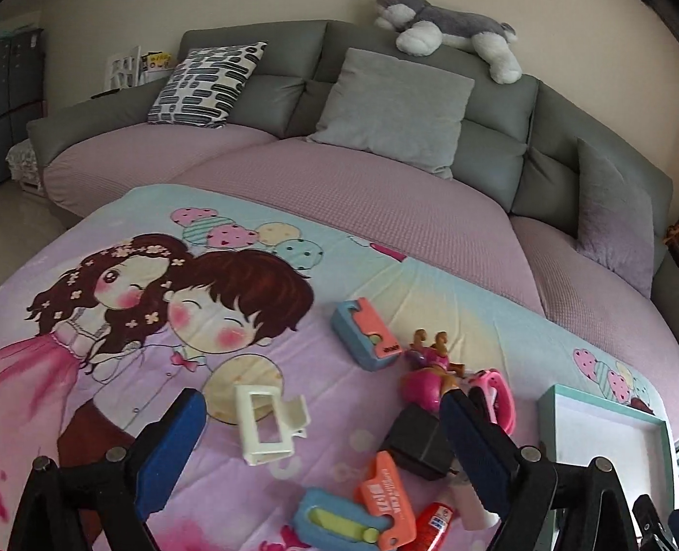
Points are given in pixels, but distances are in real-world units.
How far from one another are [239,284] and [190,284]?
0.168 feet

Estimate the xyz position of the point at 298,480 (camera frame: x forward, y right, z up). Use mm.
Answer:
(164, -26, -136)

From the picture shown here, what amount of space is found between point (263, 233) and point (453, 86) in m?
0.77

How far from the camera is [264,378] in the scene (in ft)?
0.73

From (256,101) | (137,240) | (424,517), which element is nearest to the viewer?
(424,517)

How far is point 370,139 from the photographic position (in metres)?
0.74

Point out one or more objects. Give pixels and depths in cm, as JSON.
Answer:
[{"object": "black adapter", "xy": [419, 444], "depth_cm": 17.6}, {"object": "cartoon-print blanket", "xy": [79, 344], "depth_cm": 19.3}, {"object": "pink watch", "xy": [497, 398], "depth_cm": 21.9}]

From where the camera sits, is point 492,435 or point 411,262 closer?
point 492,435

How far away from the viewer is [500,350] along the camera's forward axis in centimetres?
29.1

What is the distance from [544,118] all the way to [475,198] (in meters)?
0.51

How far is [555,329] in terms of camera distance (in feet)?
1.13

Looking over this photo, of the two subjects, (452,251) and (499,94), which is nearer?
(452,251)

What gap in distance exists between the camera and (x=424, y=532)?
5.24 inches

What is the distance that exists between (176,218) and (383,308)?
294 mm

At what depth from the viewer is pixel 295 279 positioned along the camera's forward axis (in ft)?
1.02

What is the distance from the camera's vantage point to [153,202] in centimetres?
39.1

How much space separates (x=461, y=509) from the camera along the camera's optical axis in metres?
0.14

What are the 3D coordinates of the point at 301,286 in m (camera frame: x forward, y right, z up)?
(0.307, -0.039, -0.011)
